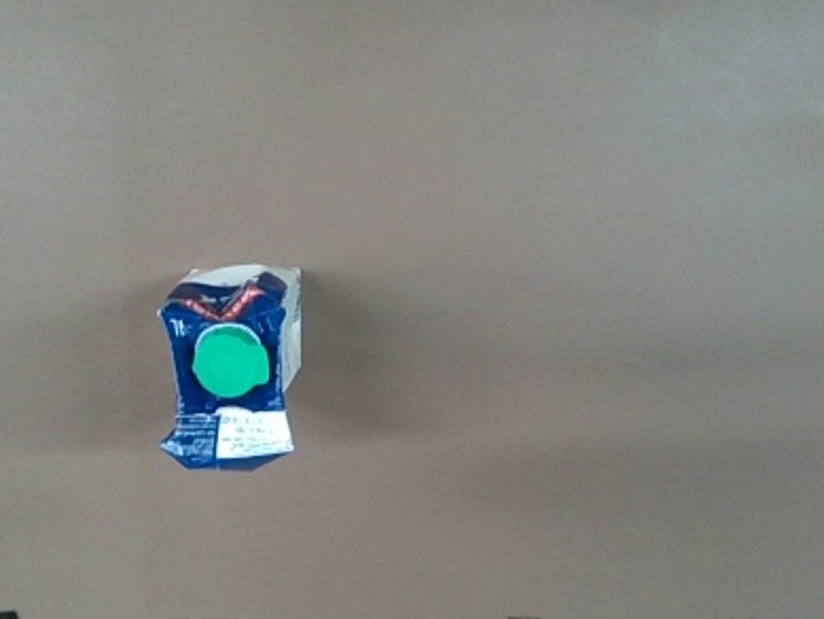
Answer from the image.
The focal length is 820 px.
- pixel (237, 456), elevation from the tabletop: 19.0 cm.
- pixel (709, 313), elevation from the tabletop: 0.0 cm.
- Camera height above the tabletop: 55.3 cm.
